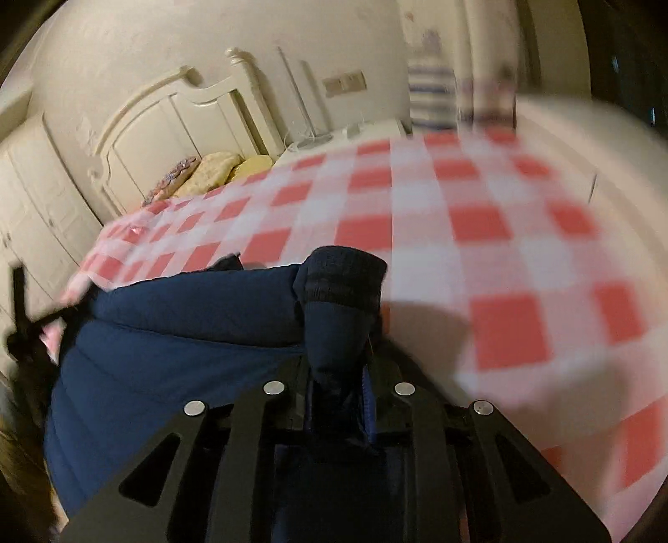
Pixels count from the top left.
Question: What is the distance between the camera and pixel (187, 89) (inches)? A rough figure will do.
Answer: 30 inches.

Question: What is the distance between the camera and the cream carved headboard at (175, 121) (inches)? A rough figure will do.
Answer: 35 inches.

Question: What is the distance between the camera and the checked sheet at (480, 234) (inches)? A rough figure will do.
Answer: 8 inches.

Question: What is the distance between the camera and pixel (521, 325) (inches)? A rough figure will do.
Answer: 5 inches.

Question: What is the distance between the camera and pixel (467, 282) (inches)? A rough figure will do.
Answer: 7 inches.

